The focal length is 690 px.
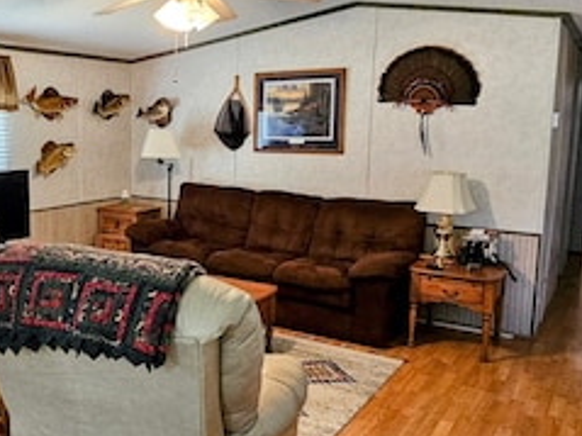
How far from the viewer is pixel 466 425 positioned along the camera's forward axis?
3.78 m

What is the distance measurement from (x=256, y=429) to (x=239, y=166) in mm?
4021

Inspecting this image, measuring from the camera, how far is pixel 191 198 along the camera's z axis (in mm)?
6052

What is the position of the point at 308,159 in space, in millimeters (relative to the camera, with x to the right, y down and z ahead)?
(101, -483, 5817)

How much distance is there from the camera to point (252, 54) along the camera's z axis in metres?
5.92

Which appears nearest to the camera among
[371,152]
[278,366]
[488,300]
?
[278,366]

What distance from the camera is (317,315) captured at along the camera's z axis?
5002 millimetres

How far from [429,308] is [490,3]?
219 centimetres

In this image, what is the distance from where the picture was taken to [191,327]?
1896 millimetres

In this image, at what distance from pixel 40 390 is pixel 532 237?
3948 millimetres

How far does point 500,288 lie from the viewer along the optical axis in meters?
5.03

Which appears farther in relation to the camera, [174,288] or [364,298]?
[364,298]

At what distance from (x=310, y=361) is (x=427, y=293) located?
0.95 meters

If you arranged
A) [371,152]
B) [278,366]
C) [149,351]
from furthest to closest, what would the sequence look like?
[371,152] > [278,366] > [149,351]

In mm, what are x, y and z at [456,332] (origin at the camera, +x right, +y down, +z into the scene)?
(1130, 821, 5358)

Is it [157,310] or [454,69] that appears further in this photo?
[454,69]

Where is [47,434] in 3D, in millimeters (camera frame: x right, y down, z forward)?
(-814, 728, 2200)

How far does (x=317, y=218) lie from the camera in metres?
5.57

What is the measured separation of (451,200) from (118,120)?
3.27 m

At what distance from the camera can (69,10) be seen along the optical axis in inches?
171

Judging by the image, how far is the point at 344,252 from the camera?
17.7ft

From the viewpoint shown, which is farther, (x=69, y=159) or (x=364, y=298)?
(x=69, y=159)

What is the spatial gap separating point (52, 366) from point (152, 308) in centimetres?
44
